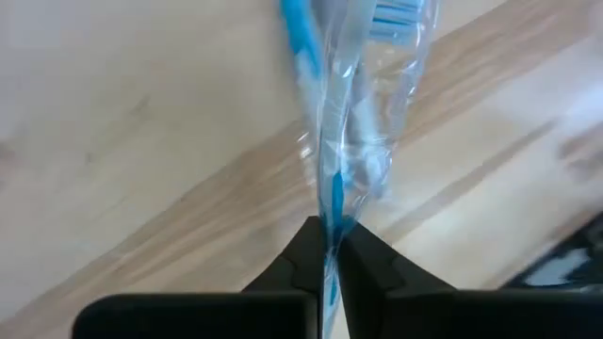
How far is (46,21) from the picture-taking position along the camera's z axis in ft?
0.306

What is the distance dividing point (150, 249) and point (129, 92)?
0.067 m

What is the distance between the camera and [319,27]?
0.120 m

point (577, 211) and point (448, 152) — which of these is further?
point (577, 211)

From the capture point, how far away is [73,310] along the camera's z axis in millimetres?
131

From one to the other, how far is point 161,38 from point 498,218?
0.797 feet

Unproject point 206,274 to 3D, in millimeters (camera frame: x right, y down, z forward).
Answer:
(-47, 50, 149)

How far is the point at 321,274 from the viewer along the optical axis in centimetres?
6.5

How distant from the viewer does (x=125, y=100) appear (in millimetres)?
109

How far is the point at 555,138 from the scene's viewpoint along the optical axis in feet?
0.701

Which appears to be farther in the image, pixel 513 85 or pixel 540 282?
pixel 540 282

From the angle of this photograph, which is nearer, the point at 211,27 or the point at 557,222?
the point at 211,27

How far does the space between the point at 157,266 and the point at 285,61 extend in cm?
10.6

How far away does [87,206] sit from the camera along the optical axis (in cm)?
11.8

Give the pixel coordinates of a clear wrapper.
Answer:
(332, 141)

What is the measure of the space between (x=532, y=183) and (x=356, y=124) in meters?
0.168

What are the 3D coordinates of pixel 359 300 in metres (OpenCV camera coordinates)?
(0.013, 0.031, 0.073)

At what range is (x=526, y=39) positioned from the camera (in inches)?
6.61
